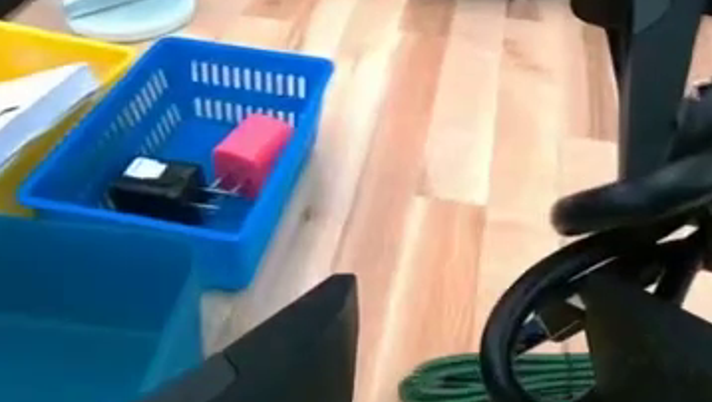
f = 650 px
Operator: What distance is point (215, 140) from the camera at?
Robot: 16.6 inches
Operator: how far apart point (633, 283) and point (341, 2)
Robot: 19.7 inches
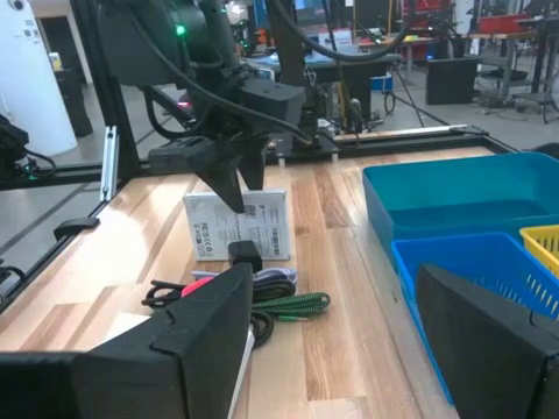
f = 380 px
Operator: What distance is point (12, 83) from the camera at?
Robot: 136.8 inches
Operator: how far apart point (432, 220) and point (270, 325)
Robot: 11.3 inches
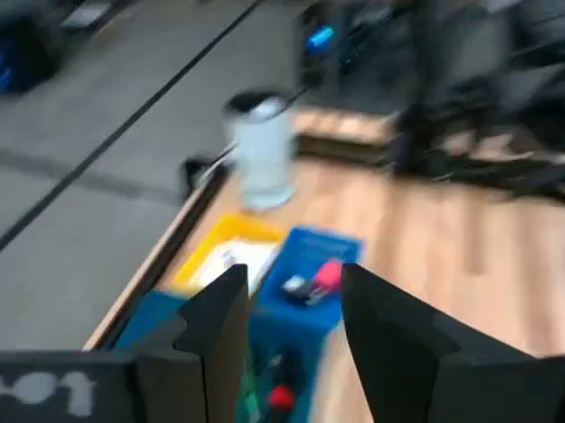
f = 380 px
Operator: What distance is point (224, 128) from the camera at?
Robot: 96.6 inches
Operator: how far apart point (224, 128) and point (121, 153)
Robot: 25.8 inches
